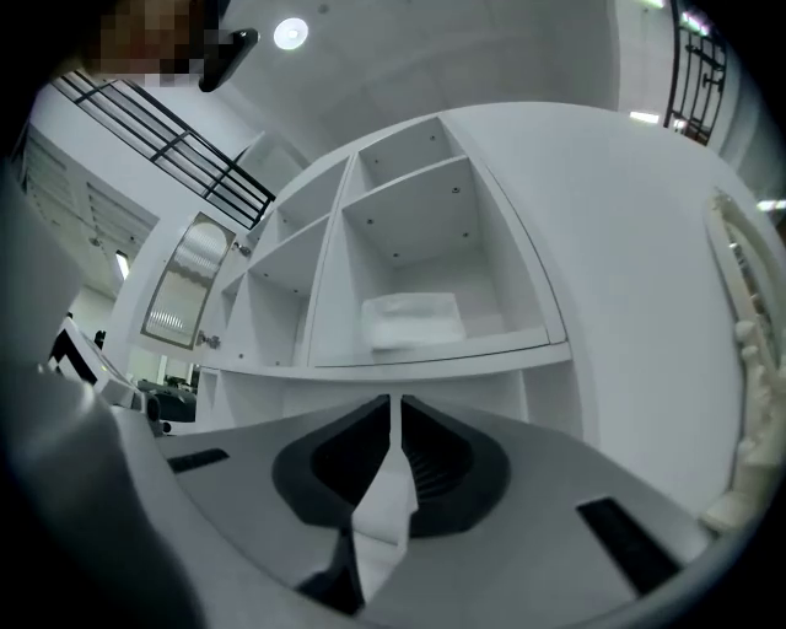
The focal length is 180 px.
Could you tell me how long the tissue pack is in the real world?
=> About 108 millimetres
